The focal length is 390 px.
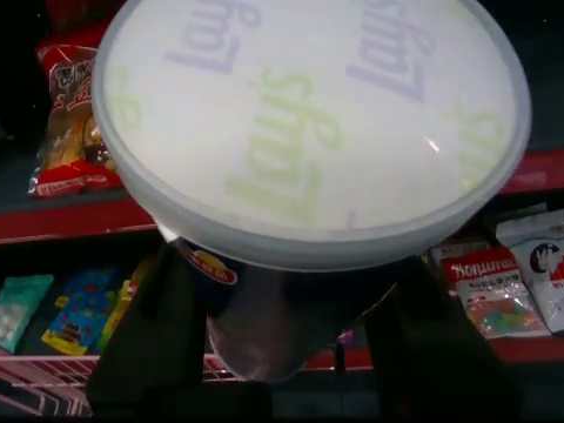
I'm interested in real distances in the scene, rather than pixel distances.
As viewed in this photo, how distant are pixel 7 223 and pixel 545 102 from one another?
0.702m

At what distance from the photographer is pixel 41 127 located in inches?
25.39

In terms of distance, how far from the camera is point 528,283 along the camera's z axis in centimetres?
74.4

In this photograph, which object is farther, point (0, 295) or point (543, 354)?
point (0, 295)

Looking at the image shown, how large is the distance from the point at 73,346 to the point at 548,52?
0.997m

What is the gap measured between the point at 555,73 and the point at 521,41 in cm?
9.4

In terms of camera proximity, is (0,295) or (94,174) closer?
(94,174)

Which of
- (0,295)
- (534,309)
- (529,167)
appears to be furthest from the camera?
(0,295)

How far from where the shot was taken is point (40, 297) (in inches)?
36.21

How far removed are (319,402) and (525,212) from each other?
67.6 centimetres

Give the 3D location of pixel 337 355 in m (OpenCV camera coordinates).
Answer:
(0.103, 0.270, 0.720)

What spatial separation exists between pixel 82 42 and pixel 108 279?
0.567 metres

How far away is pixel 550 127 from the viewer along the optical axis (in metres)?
0.447

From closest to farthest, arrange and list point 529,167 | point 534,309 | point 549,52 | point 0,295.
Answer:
1. point 529,167
2. point 549,52
3. point 534,309
4. point 0,295

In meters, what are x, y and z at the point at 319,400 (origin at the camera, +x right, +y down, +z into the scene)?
(0.097, 0.505, 1.022)

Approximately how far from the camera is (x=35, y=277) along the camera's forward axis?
3.111 ft

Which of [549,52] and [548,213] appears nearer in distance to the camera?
[549,52]

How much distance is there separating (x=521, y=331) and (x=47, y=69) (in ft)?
2.899

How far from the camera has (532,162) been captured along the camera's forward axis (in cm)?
41.8

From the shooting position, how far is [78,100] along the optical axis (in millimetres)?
502

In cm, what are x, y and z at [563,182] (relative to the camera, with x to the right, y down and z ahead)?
(29.1, -3.0, 42.1)

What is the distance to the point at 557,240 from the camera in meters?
0.776

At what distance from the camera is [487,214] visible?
0.854 meters
